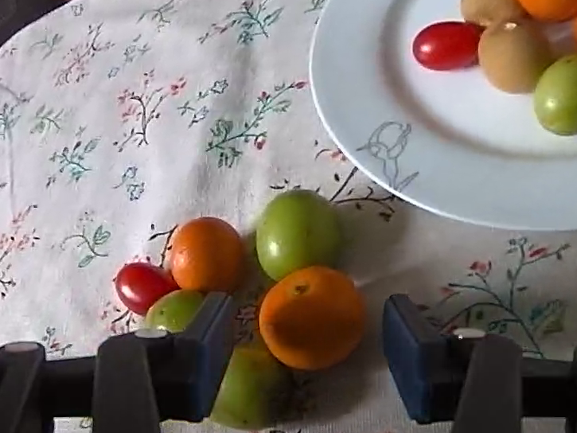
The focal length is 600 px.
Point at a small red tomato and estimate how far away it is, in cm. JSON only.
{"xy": [446, 44], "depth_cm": 22.3}
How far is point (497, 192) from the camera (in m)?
0.185
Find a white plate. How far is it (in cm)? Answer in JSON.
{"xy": [459, 148], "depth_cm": 20.5}
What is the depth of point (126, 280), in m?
0.222
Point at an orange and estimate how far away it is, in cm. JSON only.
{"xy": [313, 314], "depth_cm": 17.1}
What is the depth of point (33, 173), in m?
0.334
